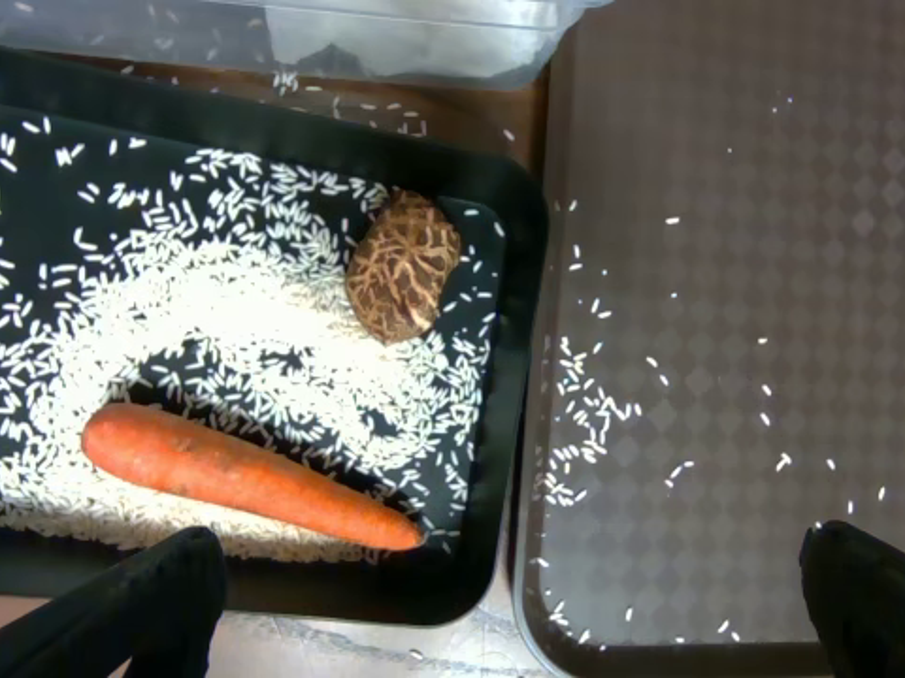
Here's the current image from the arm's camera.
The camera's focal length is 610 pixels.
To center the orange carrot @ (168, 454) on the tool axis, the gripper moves 130 millimeters to the left and 68 millimeters down.
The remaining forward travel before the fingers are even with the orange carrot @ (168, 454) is 116 millimeters.
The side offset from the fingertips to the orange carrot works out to 130 millimeters to the left.
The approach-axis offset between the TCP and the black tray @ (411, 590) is 117 millimeters.
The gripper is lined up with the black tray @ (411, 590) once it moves 44 millimeters to the left and 140 millimeters down.
